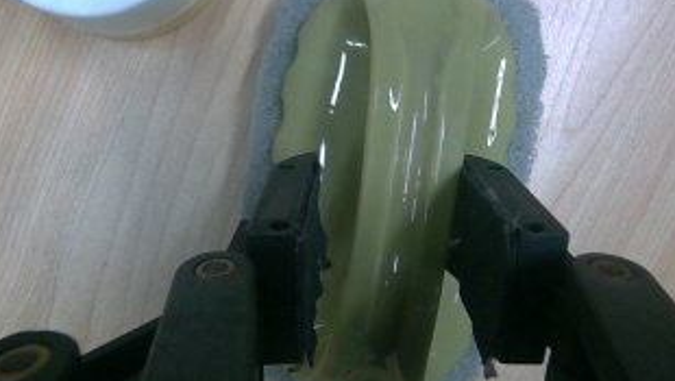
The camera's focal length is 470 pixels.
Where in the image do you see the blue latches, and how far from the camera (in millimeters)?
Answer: This photo doesn't show any blue latches.
